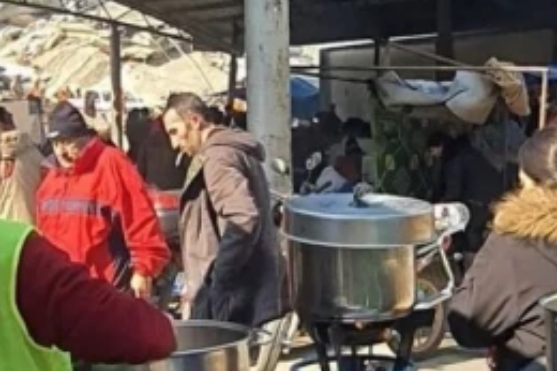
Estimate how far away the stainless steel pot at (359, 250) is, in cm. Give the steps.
Endpoints: (285, 236), (435, 236)
Real size ~ 28.8 cm
Size in the image = 435 - 285 = 150 px
Focal length ~ 1320 px
Depth = focal length * real size / size in the image = 1320 * 28.8 / 150 = 253.4 cm
